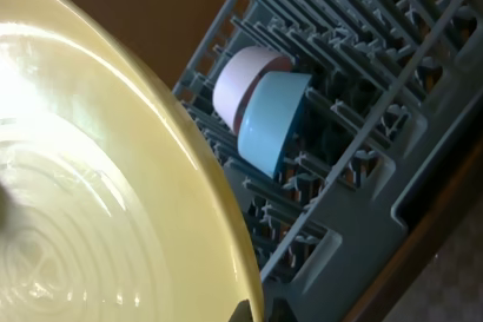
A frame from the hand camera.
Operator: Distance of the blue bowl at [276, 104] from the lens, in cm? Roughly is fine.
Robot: I'd estimate 37 centimetres.
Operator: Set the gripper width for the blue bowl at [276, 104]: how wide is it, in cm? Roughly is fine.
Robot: 5 centimetres
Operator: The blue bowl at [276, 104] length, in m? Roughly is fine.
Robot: around 0.10 metres
